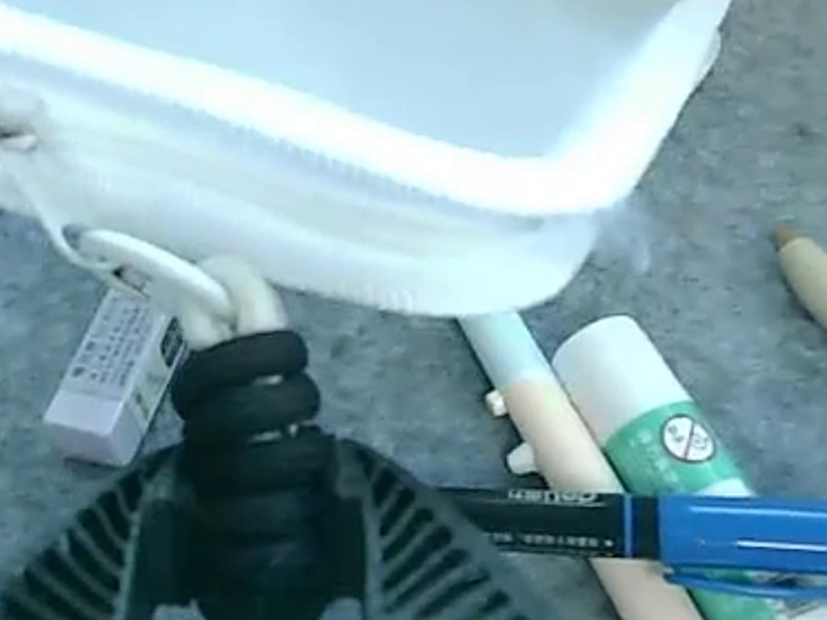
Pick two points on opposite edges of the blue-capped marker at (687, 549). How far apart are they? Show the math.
Physical size: about 1.4 cm
Edge pixels: (686, 583), (690, 496)
Size in the image = sqrt((690 - 686)^2 + (583 - 496)^2) = 87 px
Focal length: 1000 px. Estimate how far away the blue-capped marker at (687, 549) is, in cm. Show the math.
Distance = focal length * physical size / size in the image = 1000 * 1.4 / 87 = 16.1 cm
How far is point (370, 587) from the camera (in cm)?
9.8
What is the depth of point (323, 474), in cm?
11.8
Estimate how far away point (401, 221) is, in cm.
13.0
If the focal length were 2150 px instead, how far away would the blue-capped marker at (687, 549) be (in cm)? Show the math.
Distance = focal length * physical size / size in the image = 2150 * 1.4 / 87 = 34.6 cm
